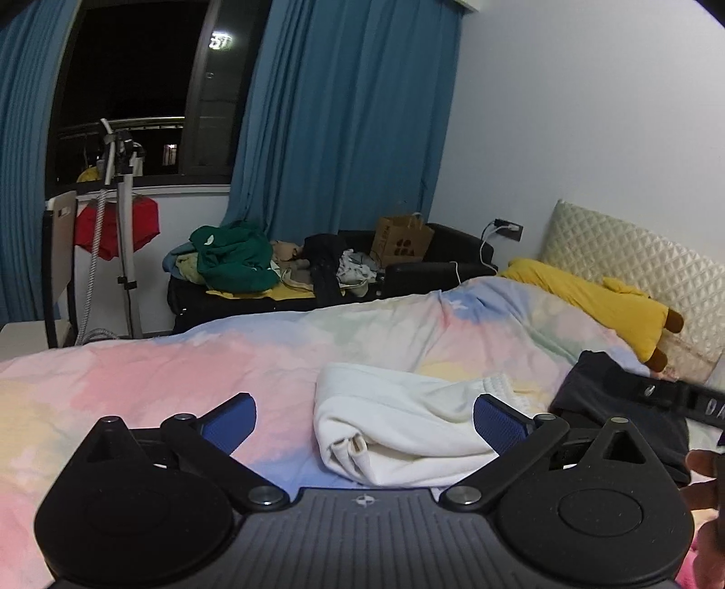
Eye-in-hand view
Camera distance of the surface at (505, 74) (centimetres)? I'd estimate 161.7cm.
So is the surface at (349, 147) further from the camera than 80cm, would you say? Yes.
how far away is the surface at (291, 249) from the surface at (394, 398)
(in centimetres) My estimate is 141.1cm.
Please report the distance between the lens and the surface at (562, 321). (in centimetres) The surface at (562, 321) sits about 102.8cm away.
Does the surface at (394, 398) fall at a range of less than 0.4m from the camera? No.
